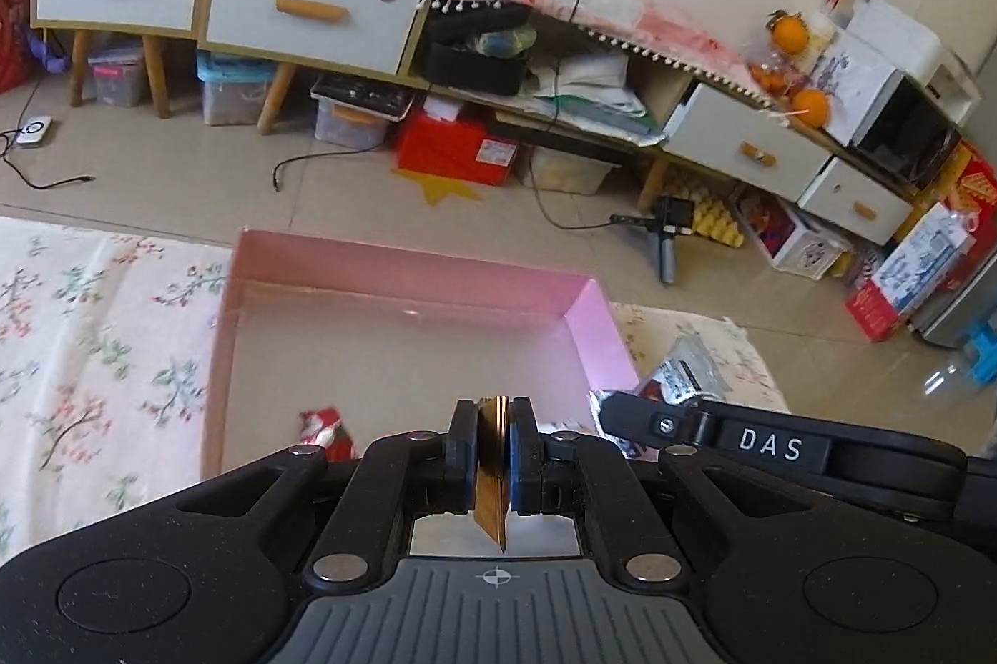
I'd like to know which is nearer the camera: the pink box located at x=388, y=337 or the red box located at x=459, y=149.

pink box

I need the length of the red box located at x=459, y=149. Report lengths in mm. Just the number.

232

